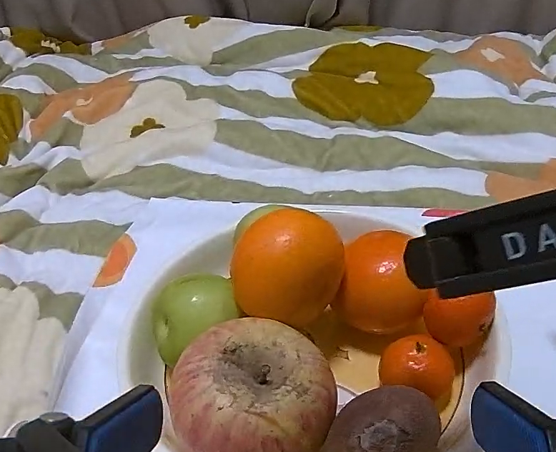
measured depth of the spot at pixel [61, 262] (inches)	27
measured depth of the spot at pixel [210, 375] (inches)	8
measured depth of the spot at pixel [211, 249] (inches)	13
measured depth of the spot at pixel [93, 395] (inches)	11
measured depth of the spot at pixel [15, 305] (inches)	25
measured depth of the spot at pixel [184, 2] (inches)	51
